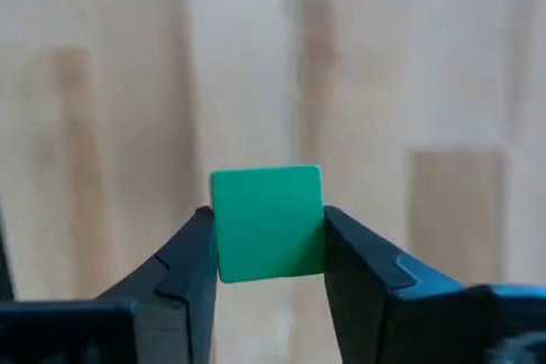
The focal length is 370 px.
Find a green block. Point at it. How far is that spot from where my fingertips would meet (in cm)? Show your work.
Where the fingertips would meet: pixel (267, 224), depth ≈ 10.9 cm
Green block: pixel (265, 199), depth ≈ 9.7 cm
Ahead = object depth - fingertip depth = 9.7 - 10.9 = -1.2 cm
Right of the fingertips ≈ -0.2 cm
Down from the fingertips ≈ -0.9 cm
Straight-line distance = sqrt(ahead^2 + right^2 + down^2) = sqrt((-1.2)^2 + (-0.2)^2 + (-0.9)^2) = 1.5 cm
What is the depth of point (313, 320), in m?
0.170
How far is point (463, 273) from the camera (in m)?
0.162
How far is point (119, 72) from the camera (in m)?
0.154
